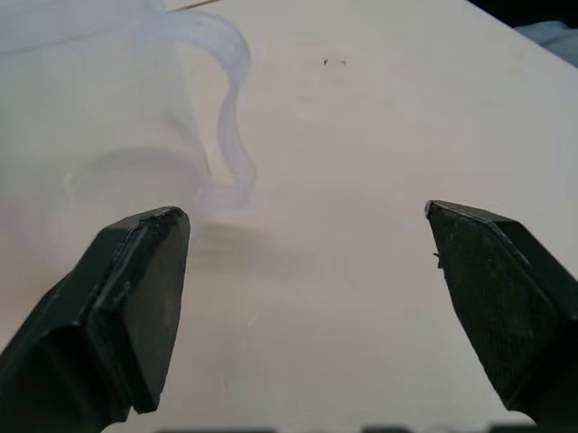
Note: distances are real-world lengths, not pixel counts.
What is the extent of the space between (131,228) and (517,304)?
75mm

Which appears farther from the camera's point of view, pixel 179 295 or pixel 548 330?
pixel 179 295

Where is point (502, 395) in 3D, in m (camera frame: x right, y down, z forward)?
(0.041, 0.035, 0.067)

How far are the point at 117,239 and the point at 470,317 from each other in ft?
0.249

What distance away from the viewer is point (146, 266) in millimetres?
66

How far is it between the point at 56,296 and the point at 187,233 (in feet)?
0.133

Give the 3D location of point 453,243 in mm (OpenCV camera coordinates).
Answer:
(40, 7, 85)

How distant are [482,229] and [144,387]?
7.2 centimetres

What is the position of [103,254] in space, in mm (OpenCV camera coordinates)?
(-34, 8, 64)

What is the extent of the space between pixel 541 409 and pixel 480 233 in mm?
33

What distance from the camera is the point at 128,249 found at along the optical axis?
0.067 metres

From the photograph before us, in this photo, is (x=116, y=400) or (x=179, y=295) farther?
(x=179, y=295)

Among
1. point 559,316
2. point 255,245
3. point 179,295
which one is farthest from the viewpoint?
point 255,245

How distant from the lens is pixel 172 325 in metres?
0.078

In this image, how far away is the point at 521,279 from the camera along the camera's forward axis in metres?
0.063

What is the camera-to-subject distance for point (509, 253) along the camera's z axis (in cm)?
6.7

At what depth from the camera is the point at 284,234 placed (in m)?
0.153

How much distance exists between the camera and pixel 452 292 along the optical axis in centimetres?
8.6

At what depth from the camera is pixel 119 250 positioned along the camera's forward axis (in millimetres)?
66

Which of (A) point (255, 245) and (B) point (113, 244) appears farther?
(A) point (255, 245)

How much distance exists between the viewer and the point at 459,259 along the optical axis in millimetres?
83

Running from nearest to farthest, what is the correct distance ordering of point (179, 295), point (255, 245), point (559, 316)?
point (559, 316)
point (179, 295)
point (255, 245)
